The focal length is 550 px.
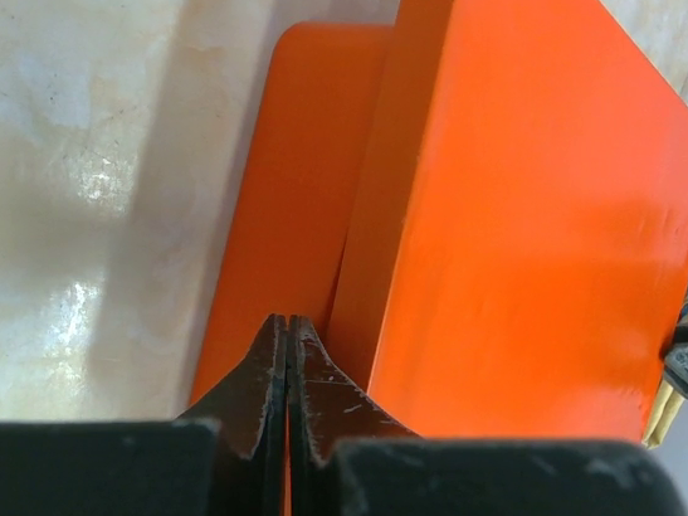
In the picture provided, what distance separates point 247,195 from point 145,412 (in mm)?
80

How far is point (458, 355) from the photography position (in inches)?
6.60

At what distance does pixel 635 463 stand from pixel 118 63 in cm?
14.1

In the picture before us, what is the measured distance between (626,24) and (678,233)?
0.14 meters

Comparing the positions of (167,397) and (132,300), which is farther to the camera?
(167,397)

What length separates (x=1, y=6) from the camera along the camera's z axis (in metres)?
0.11

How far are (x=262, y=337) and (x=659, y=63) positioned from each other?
424 mm

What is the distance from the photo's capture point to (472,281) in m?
0.16

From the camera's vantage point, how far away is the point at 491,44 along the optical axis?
14.3cm

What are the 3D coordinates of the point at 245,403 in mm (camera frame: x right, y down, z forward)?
(-16, 23, 85)

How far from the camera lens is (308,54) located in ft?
0.53

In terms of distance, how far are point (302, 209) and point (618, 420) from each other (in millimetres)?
268

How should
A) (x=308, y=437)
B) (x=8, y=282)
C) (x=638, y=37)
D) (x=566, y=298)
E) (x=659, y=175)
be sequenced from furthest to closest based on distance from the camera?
(x=638, y=37), (x=659, y=175), (x=566, y=298), (x=8, y=282), (x=308, y=437)

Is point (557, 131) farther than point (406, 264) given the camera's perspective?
Yes

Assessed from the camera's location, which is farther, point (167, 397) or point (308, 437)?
point (167, 397)

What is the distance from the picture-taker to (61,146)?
13.0cm

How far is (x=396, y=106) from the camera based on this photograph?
13.5cm

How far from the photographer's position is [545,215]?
0.19m

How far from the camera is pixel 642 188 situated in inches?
10.30

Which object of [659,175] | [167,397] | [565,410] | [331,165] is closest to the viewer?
[331,165]

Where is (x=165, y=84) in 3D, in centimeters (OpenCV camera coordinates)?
(-5.0, -4.8, 14.6)

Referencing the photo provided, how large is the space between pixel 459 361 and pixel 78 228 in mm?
117

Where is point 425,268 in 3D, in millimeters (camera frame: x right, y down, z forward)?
(21, 3, 144)
